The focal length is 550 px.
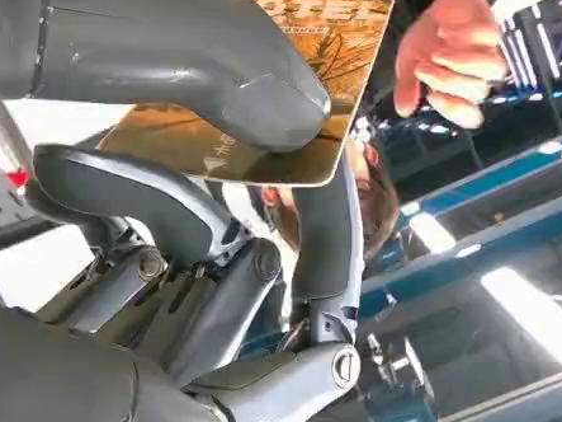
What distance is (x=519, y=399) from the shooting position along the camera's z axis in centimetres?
217.6

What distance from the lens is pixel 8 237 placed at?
1.27 m

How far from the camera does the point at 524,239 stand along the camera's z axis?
3795 millimetres

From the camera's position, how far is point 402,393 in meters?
2.09

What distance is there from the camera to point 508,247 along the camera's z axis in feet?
12.54

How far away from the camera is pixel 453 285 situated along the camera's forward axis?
3941 mm
